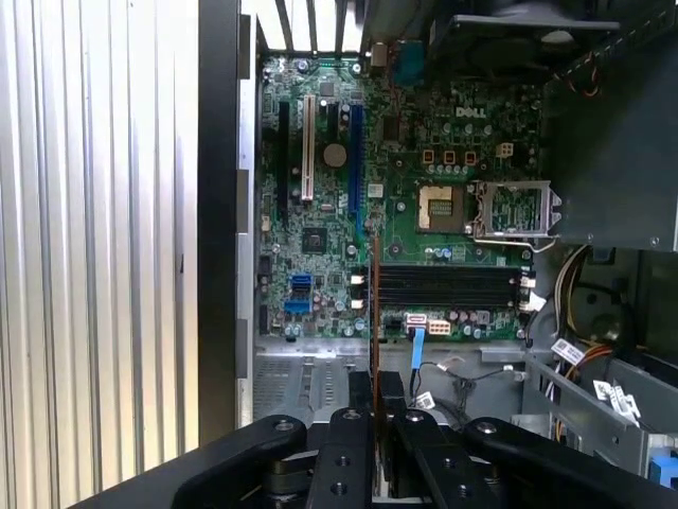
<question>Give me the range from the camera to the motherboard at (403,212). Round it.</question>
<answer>Estimated at 37 centimetres.</answer>
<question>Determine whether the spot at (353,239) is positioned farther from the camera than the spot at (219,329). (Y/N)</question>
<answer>Y.</answer>
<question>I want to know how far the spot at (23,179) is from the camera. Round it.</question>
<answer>About 37 centimetres.</answer>
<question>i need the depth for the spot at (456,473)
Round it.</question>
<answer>8 centimetres, roughly.</answer>
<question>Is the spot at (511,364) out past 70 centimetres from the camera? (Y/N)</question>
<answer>N.</answer>
